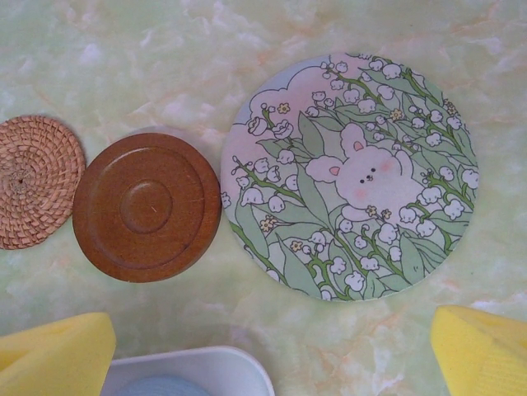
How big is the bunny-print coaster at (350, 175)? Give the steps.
Real size ≈ 17.9 cm
Edge pixels: (258, 262), (440, 91)
Size in the image = √((440 - 258)² + (262 - 91)²) = 250 px
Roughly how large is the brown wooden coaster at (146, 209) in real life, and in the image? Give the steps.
Real size ≈ 10.7 cm
Edge pixels: (146, 134), (146, 281)
Size in the image = 281 - 134 = 147 px
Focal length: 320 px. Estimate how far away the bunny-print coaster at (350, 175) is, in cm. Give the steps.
Depth = focal length × real size / size in the image = 320 × 17.9 / 250 = 22.9 cm
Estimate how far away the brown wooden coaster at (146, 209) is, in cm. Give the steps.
Depth = focal length × real size / size in the image = 320 × 10.7 / 147 = 23.3 cm
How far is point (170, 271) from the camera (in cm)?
22.1
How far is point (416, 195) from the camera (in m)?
0.218
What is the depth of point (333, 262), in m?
0.217
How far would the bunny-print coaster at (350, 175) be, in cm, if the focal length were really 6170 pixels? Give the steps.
Depth = focal length × real size / size in the image = 6170 × 17.9 / 250 = 441.8 cm
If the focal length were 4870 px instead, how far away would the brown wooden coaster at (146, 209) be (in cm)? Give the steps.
Depth = focal length × real size / size in the image = 4870 × 10.7 / 147 = 354.5 cm
